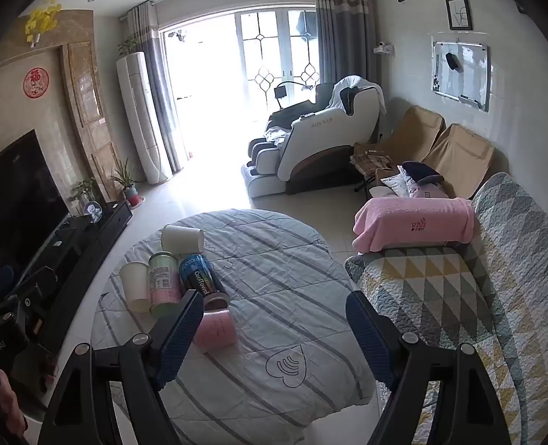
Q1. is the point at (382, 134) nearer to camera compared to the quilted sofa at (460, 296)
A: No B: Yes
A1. A

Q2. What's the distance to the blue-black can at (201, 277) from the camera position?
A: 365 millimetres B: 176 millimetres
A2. A

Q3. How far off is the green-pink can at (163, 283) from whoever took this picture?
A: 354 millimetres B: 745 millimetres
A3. A

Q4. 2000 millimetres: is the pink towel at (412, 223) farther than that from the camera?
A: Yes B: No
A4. B

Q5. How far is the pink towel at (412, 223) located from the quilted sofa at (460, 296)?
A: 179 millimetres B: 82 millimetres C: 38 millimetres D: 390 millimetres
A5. D

